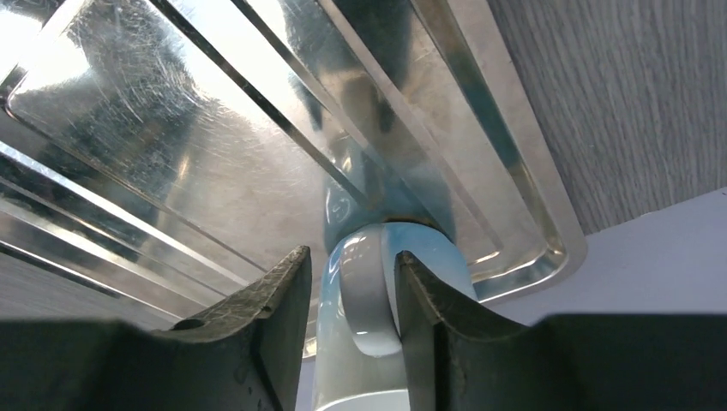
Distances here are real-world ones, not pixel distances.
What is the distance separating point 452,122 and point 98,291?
0.256m

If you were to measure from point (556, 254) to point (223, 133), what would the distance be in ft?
0.639

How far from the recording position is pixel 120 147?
16.2 centimetres

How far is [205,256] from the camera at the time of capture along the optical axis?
0.729 feet

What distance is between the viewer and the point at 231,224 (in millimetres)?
201

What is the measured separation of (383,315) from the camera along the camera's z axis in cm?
14.3

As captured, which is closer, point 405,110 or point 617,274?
point 405,110

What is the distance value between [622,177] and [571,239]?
0.040 m

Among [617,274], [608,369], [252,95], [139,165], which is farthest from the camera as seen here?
[617,274]

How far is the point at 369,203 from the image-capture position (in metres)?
0.191

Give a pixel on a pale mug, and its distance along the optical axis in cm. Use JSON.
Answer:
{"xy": [369, 300], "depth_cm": 14.7}

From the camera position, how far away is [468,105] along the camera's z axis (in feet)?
0.489

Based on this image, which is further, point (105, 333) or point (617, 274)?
point (617, 274)

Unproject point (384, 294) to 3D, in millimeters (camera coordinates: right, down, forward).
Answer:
(10, 33, 148)

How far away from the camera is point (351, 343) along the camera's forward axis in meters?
0.156

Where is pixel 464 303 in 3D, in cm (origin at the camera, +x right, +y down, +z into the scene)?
(2.5, 2.2, 8.8)

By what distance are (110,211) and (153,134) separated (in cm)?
6.2

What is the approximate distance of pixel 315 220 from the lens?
20.0cm
